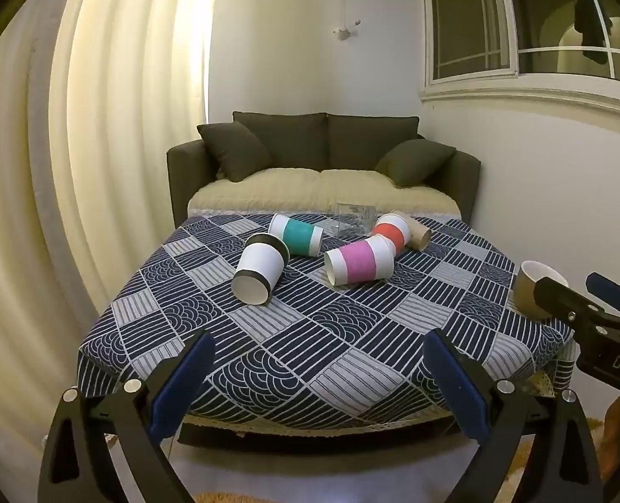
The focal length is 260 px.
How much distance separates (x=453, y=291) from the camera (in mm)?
384

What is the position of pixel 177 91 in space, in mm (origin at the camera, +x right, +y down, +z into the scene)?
(-777, -936, 1164)

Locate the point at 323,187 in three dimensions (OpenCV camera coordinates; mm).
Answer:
(54, -272, 1081)

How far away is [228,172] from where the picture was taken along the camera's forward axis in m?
1.098

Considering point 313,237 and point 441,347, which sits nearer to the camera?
point 441,347

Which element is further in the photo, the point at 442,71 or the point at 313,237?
the point at 442,71

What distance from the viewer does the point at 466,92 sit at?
2.944ft

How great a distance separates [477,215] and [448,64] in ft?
2.898

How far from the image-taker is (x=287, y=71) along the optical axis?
4.365 feet

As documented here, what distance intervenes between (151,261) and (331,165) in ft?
3.912

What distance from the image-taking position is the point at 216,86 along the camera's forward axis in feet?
4.478

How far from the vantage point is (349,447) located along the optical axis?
19.15 inches

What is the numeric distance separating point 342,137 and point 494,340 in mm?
1346

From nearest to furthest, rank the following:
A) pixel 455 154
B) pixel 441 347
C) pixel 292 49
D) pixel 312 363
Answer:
1. pixel 441 347
2. pixel 312 363
3. pixel 455 154
4. pixel 292 49

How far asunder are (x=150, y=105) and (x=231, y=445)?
4.551ft

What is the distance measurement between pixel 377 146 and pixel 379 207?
1.838ft

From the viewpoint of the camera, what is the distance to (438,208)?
0.988 metres

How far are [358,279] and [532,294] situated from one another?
0.284 m

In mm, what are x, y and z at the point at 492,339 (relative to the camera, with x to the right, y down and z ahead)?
(248, 119, 276)

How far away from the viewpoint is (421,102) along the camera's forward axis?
138.7cm

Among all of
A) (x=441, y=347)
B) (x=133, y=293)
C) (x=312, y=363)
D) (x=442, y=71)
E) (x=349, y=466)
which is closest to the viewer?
(x=441, y=347)

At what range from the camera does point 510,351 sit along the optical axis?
254mm
